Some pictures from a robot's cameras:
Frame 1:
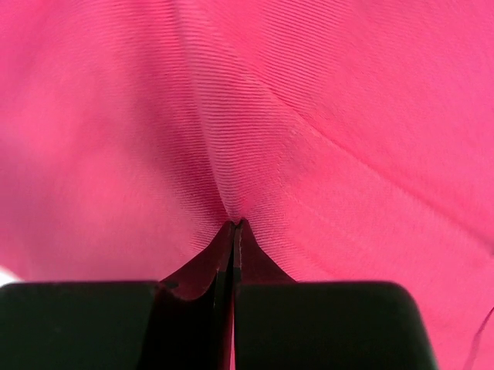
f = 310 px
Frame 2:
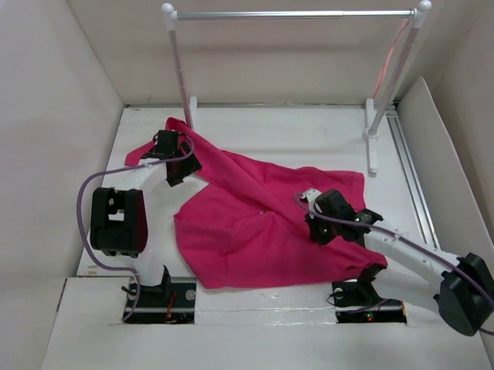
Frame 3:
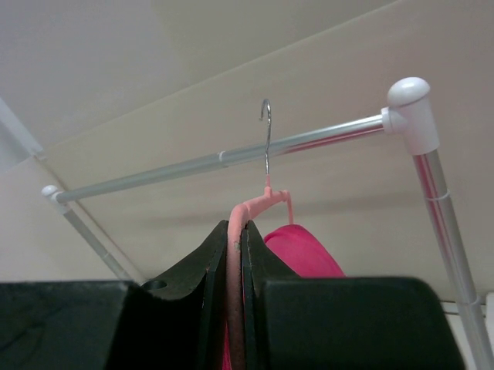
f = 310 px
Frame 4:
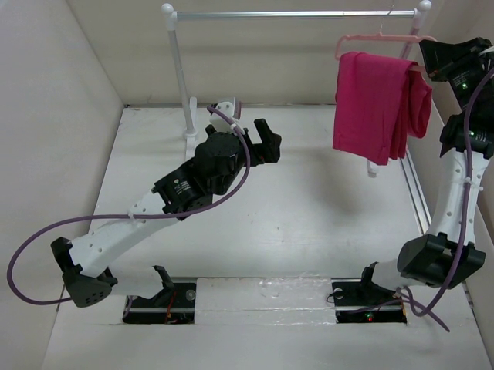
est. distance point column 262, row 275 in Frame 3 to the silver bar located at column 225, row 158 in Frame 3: 27.9 cm
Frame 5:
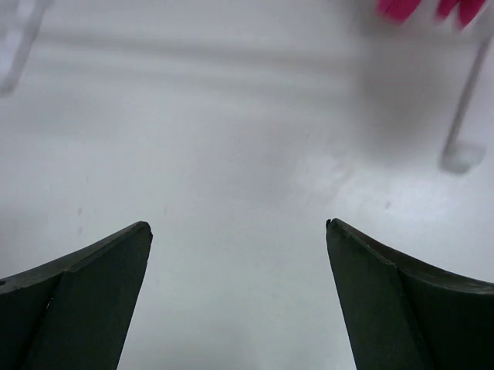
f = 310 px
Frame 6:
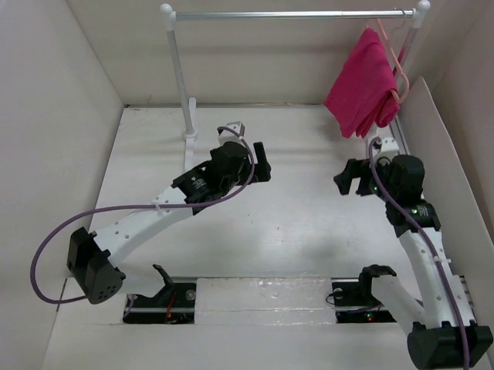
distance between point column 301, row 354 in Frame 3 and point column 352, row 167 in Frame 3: 51.1 cm
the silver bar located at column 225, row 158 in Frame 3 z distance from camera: 35.1 cm
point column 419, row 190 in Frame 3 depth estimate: 48.3 cm
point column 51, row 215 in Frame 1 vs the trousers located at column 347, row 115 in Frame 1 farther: Point column 51, row 215 in Frame 1
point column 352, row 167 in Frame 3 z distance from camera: 51.0 cm
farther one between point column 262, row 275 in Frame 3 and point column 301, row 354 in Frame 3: Point column 262, row 275 in Frame 3
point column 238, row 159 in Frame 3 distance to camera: 34.3 cm
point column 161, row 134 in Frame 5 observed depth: 41.4 cm
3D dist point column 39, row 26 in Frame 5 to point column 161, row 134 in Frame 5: 32.3 cm
